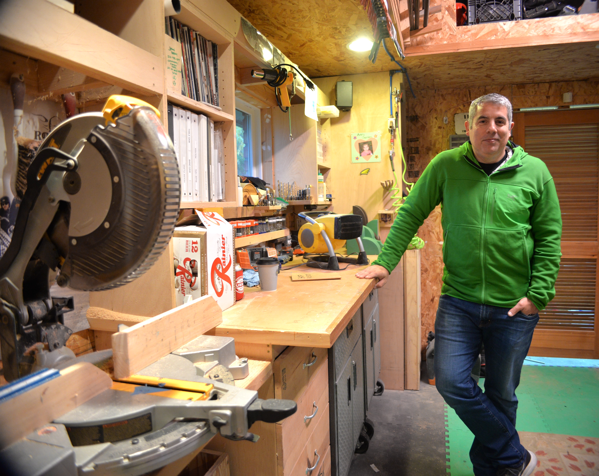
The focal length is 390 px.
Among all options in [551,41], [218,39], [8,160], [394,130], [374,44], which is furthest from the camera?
[394,130]

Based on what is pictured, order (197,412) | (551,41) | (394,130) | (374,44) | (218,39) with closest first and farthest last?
(197,412), (218,39), (374,44), (551,41), (394,130)

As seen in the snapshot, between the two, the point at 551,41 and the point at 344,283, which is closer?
the point at 344,283

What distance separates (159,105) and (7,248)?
23.9 inches

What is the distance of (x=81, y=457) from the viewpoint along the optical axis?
0.58 m

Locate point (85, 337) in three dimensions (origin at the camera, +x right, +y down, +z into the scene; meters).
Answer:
(-0.68, 0.31, 1.24)

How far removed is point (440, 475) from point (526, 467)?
0.44 metres

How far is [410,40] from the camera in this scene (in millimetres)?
2758

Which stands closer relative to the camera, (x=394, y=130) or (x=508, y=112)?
(x=508, y=112)

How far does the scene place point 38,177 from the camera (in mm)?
689

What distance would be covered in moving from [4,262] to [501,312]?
1752mm

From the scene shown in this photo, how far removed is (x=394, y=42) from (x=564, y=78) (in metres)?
2.30

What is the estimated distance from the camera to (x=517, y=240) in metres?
1.71

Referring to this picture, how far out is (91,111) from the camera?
1.07 meters

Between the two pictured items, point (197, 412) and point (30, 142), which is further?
point (30, 142)

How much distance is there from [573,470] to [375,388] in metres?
1.21

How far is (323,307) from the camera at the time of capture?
1480mm

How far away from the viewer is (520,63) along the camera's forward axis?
3.04 m

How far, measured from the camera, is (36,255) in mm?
719

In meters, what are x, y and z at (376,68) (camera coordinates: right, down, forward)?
(0.62, -1.37, 3.18)

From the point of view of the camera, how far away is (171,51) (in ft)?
3.95

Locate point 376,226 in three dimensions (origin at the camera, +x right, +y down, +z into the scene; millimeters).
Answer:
(636, -95, 3264)

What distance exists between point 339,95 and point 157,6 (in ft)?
7.63
